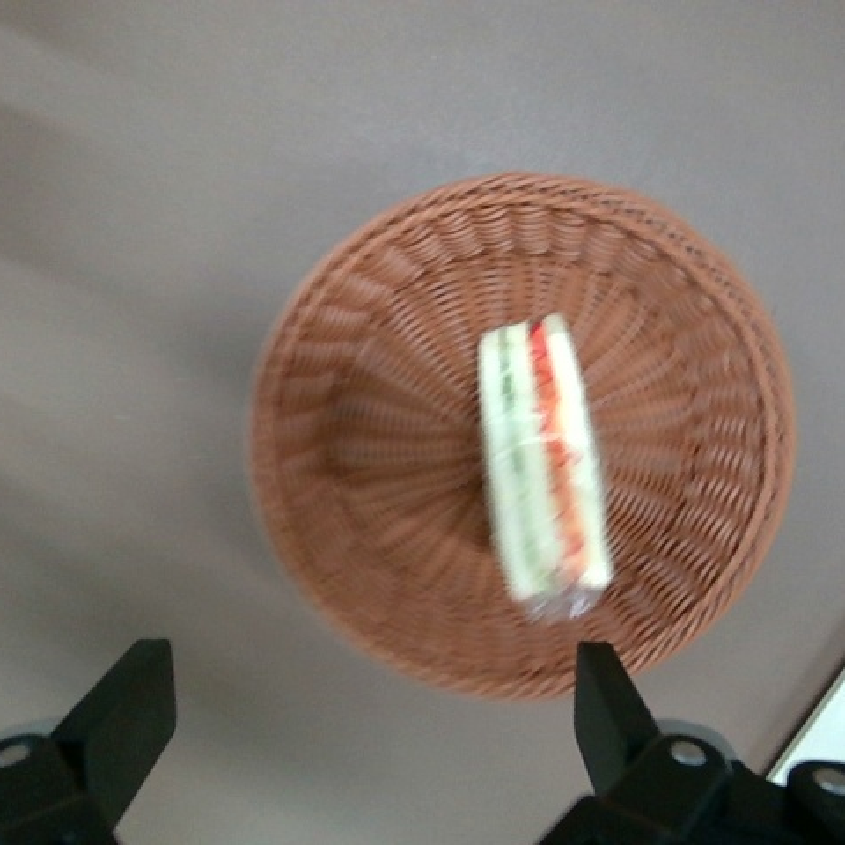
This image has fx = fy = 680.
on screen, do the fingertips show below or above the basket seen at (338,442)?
In the picture, the fingertips are below the basket seen at (338,442).

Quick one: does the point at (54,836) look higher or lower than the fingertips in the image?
The point at (54,836) is lower in the image.

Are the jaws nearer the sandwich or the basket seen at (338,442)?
The sandwich is closer.

